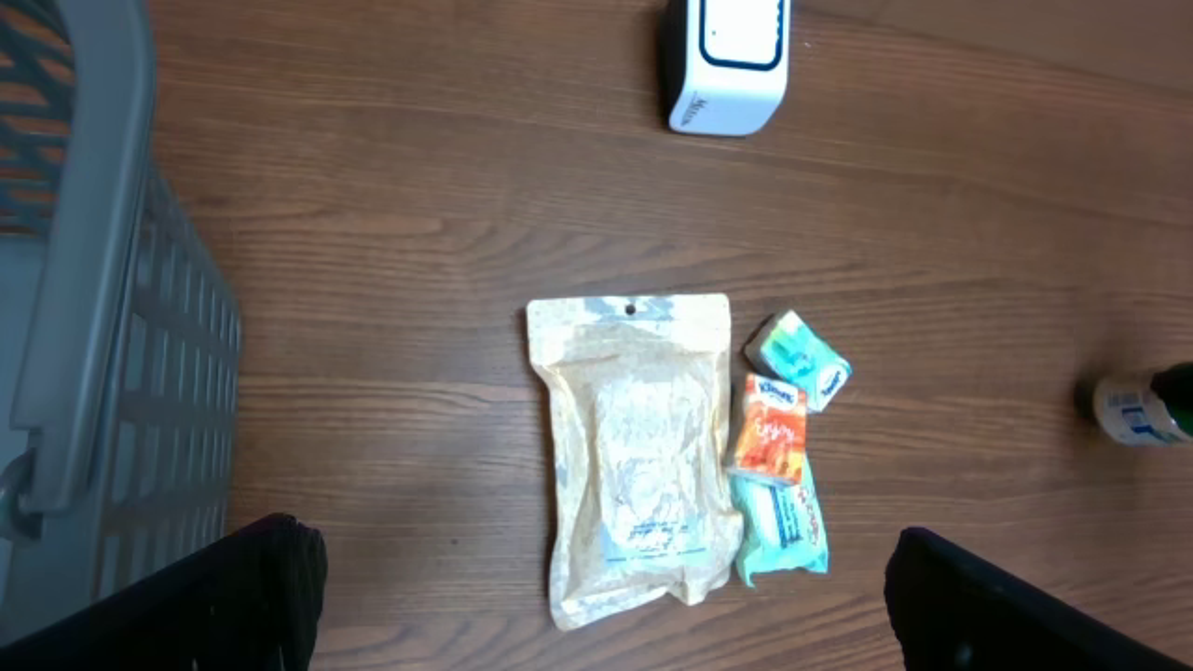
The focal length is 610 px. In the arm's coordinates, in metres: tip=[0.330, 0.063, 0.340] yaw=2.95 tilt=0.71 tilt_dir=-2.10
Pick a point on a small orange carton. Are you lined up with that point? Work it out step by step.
Small orange carton: at (772, 437)
Spot straight below the gripper: (460, 481)
Error right in the picture ~ 0.217 m
Error up in the picture ~ 0.034 m
Picture right, in the arm's axes = (cos(yaw), sin(yaw)) = (cos(2.95), sin(2.95)) = (-0.982, 0.190)
Picture up, in the arm's axes = (-sin(yaw), cos(yaw)) = (-0.190, -0.982)
Move = error right * picture right + error up * picture up = 0.217 * (-0.982, 0.190) + 0.034 * (-0.190, -0.982) = (-0.220, 0.008) m
Target = tip + move = (0.330, 0.063) + (-0.220, 0.008) = (0.110, 0.071) m
Distance to move = sqrt((-0.220)**2 + 0.008**2) = 0.220 m
Lined up (within 0.02 m)? 0.220 >= 0.02, so no
